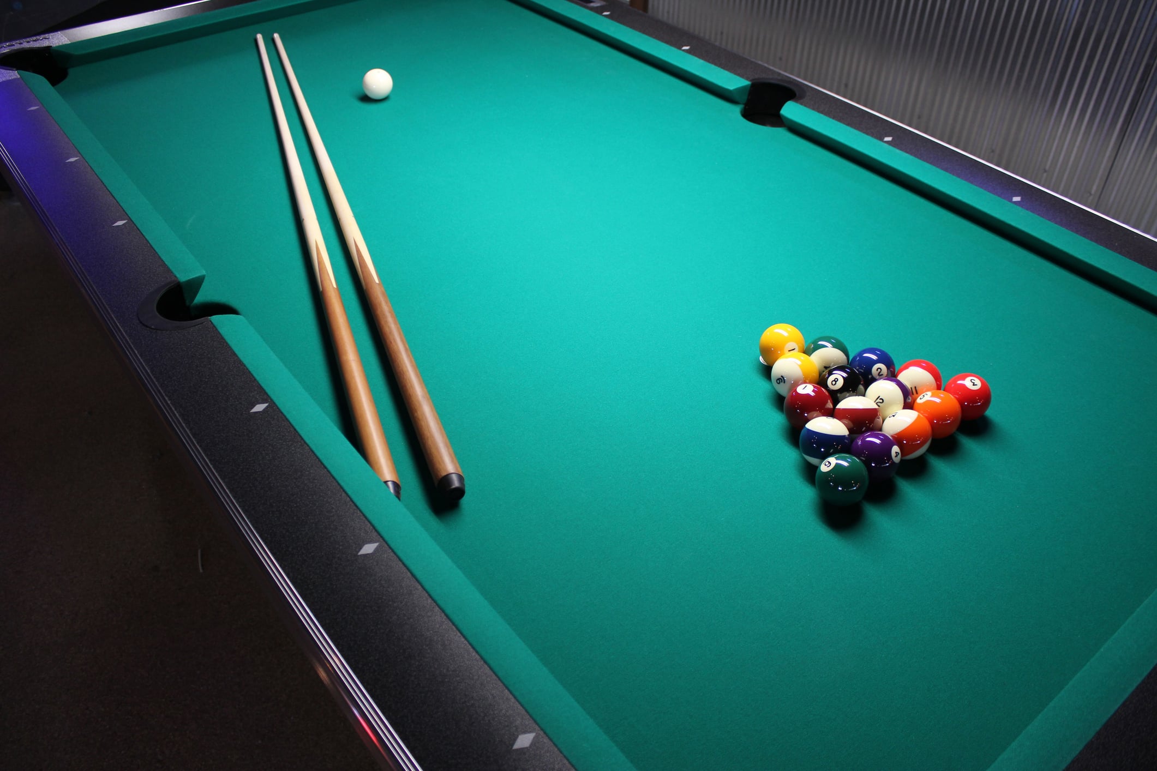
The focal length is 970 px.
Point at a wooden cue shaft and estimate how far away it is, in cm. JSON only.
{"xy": [384, 311], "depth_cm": 161.5}
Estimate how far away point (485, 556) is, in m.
1.30
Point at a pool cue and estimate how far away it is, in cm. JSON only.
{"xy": [333, 305], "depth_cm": 164.4}
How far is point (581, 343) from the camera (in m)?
1.62
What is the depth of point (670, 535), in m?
1.33
